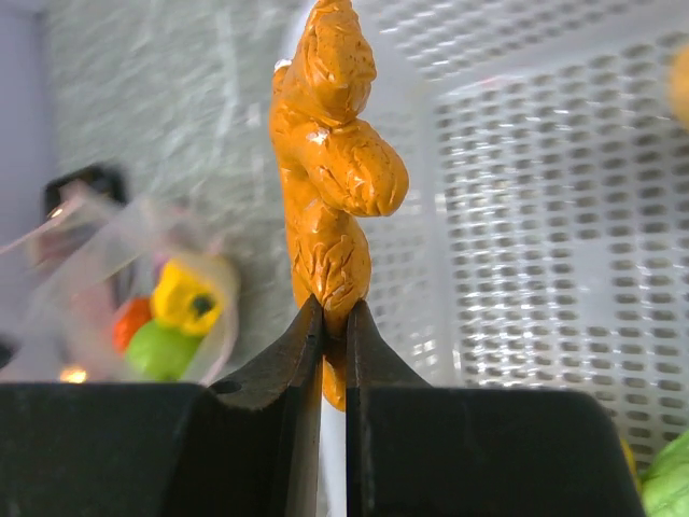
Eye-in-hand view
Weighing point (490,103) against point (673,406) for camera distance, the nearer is point (673,406).
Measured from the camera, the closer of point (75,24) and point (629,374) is point (629,374).
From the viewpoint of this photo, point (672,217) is 220 mm away.
